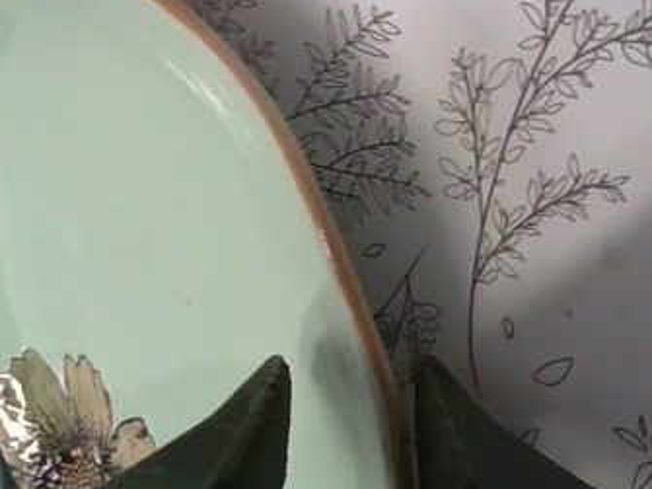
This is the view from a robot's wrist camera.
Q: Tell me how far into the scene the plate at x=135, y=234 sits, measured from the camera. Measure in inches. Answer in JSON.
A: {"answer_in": 7.4}
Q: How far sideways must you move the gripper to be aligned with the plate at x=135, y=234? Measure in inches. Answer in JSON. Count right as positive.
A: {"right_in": -2.1}
